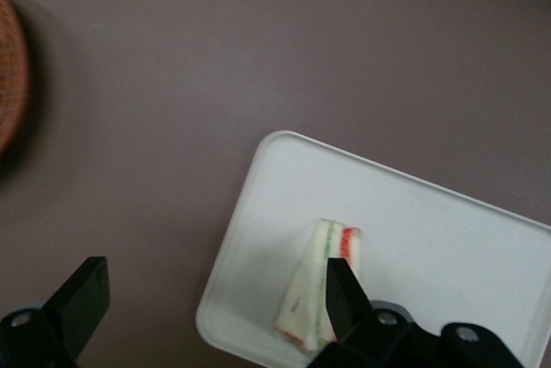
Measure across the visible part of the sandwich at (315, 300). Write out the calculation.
Physical span: about 13.9 cm
Edges: (300, 346), (341, 224)
Apparent span = sqrt((341 - 300)^2 + (346 - 224)^2) = 129 px
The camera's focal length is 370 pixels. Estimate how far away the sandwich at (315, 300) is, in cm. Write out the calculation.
Distance = focal length * physical span / apparent span = 370 * 13.9 / 129 = 39.9 cm
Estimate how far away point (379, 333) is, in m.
0.097
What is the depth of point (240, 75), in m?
0.444
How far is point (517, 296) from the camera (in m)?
0.416
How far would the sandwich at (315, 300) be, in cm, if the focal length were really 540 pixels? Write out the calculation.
Distance = focal length * physical span / apparent span = 540 * 13.9 / 129 = 58.2 cm
